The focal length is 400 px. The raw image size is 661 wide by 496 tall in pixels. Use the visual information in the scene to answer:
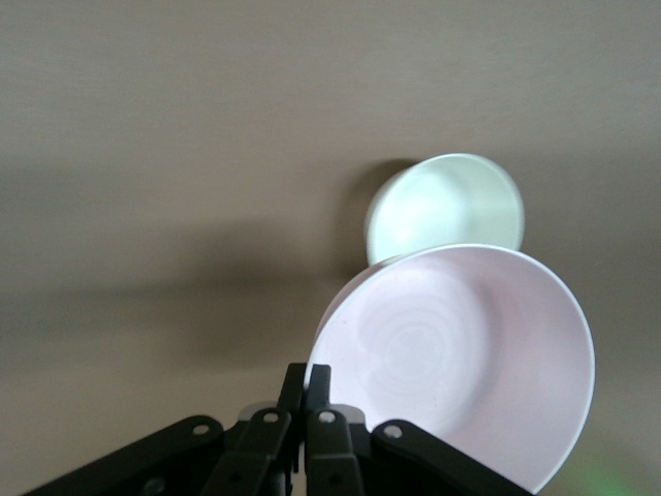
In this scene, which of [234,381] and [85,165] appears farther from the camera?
[234,381]

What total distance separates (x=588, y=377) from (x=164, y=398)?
291 millimetres

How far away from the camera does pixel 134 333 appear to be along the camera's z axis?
0.296 meters

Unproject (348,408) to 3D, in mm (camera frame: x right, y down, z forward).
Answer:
(5, 53, 135)

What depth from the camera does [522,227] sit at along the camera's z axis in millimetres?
350

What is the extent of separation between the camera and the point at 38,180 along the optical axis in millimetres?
255

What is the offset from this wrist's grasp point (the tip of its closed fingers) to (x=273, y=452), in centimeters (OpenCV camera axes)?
(-0.5, -1.1, -6.2)

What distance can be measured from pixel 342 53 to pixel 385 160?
81mm

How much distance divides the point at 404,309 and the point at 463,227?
0.566 feet

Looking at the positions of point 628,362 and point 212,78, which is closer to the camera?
point 212,78

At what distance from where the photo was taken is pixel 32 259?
0.267 metres

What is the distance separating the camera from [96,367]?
0.296m

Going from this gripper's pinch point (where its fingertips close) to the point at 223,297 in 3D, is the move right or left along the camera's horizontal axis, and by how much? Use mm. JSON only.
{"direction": "left", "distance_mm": 74}

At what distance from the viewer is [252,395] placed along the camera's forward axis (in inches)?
13.09

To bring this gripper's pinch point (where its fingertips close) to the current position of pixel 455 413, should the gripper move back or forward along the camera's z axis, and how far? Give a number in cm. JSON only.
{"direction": "forward", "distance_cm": 2.5}

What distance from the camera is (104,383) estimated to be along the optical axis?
0.988ft

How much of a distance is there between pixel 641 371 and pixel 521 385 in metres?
0.374

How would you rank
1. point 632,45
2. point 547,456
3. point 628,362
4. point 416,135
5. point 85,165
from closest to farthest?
point 547,456 < point 85,165 < point 416,135 < point 632,45 < point 628,362

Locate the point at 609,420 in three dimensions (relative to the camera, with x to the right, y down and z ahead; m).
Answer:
(0.311, 0.188, 0.446)

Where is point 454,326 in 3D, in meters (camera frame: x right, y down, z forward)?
(0.056, 0.034, 0.185)

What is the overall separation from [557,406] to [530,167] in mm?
231

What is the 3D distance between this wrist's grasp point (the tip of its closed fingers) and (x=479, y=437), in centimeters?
8.0

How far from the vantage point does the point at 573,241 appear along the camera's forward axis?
1.201ft

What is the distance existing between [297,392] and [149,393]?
225 mm

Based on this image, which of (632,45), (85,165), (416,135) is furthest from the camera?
(632,45)

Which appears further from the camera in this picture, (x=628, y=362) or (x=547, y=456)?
(x=628, y=362)

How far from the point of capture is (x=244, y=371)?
325 mm
